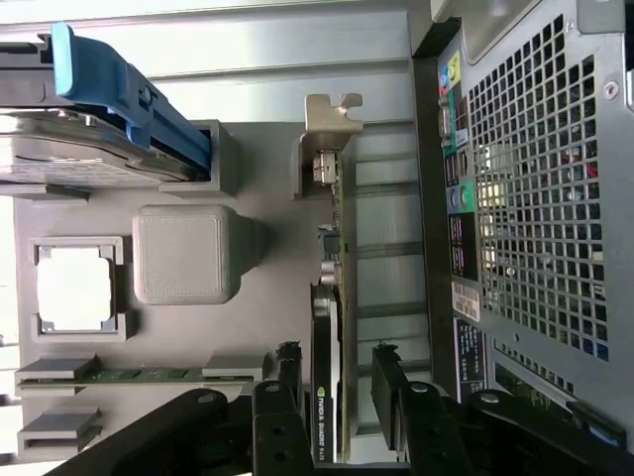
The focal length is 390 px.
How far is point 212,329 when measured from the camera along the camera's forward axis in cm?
25.2

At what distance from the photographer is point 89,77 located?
93 mm

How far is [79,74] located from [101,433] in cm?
24.6

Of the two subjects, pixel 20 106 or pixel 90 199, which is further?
pixel 90 199

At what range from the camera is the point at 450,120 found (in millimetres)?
224

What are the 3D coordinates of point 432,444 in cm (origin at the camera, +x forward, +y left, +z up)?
(7.8, -2.4, -4.1)

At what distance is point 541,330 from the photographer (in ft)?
0.50

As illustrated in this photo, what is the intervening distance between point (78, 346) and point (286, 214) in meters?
0.16

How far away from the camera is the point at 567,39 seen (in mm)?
123

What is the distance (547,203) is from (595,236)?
2.7 centimetres

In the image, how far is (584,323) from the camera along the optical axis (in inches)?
4.94

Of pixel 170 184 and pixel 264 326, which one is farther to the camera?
pixel 264 326

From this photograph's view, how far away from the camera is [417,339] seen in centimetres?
25.9

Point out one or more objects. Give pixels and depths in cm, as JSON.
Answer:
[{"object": "gpu", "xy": [329, 316], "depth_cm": 17.8}, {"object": "processor", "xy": [74, 288], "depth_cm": 23.3}, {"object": "RAM stick", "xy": [138, 374], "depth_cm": 23.9}, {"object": "hard drive", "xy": [60, 159], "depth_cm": 14.5}, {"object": "grey parts holder", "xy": [264, 268], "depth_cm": 25.1}, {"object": "computer case", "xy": [534, 197], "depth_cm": 15.0}]

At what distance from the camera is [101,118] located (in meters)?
0.11

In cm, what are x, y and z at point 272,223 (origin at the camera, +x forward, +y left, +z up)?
(25.0, 2.8, 1.2)

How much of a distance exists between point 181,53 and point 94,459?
0.807 ft
